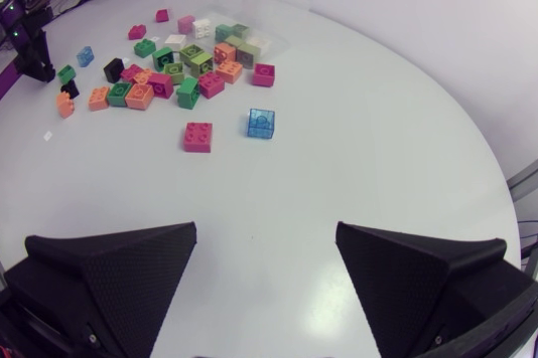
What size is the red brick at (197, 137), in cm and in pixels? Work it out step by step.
True span ≈ 3.4 cm
Endpoints: (182, 137), (211, 137)
Span in pixels = 211 − 182 = 29 px
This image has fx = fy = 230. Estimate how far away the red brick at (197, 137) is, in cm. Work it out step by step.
Distance from the camera = focal length × true span ÷ span in pixels = 230 × 3.4 ÷ 29 = 27.0 cm
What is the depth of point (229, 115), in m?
0.303
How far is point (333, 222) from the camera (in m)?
0.255
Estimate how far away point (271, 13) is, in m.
0.265
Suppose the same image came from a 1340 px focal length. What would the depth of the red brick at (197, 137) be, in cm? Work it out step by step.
Distance from the camera = focal length × true span ÷ span in pixels = 1340 × 3.4 ÷ 29 = 157.1 cm
